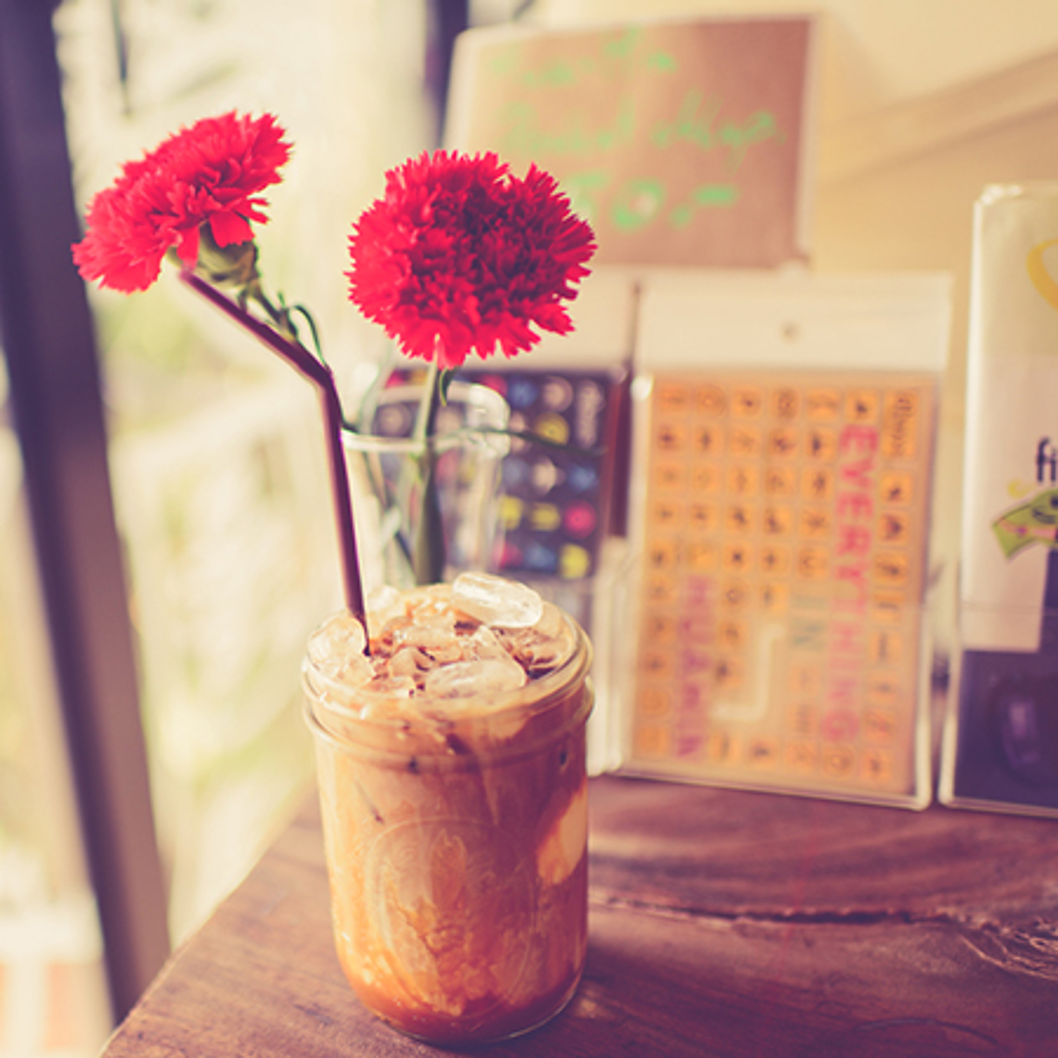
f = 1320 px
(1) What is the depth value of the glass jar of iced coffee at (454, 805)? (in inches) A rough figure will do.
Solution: 14 inches
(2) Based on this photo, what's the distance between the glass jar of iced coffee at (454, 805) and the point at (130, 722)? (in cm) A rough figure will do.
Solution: 32 centimetres
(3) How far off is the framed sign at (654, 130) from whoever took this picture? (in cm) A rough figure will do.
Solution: 54 centimetres
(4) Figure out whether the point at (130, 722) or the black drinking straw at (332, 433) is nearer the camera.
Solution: the black drinking straw at (332, 433)
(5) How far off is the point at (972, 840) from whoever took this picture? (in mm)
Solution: 448 millimetres
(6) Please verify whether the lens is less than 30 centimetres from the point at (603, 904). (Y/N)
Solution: N
